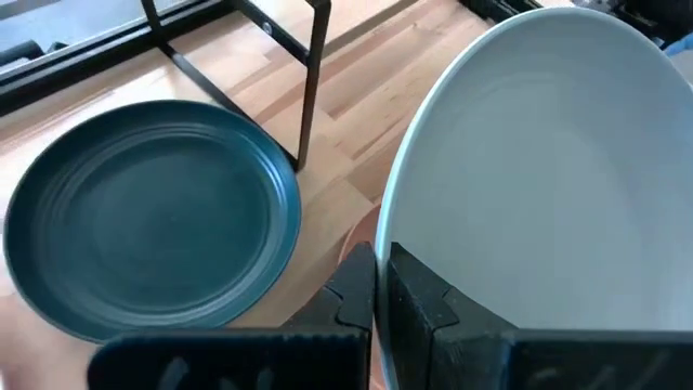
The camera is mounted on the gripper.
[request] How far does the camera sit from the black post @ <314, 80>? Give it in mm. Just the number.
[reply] 224
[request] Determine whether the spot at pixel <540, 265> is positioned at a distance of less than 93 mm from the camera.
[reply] No.
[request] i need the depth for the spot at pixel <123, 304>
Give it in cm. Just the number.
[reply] 23.9
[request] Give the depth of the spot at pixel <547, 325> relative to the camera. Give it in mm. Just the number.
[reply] 154
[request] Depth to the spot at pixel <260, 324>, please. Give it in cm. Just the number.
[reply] 26.8
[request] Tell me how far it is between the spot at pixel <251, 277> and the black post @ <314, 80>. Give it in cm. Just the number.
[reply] 15.1
